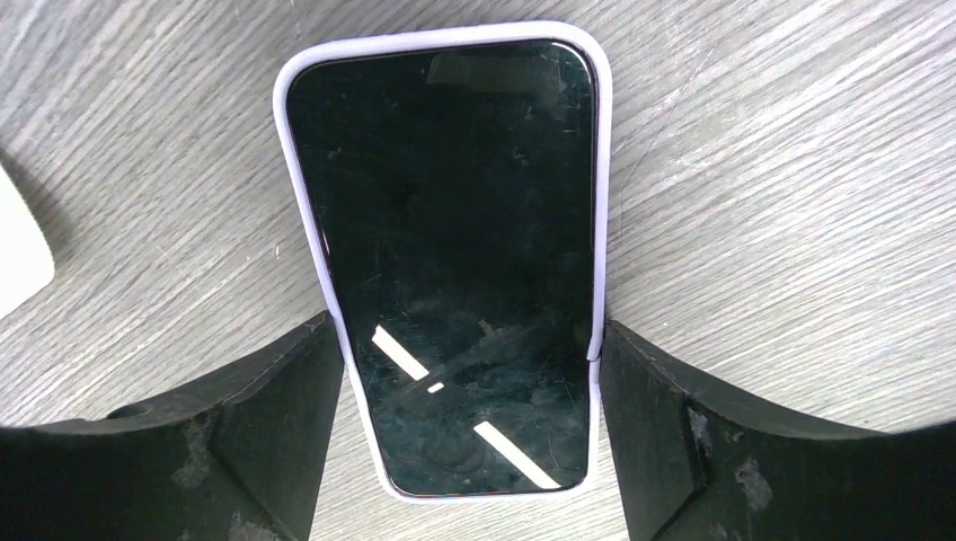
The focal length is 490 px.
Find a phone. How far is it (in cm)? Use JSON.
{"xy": [443, 124], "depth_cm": 11.4}
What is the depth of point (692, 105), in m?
0.119
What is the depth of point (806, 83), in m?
0.115
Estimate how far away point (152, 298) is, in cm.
15.5
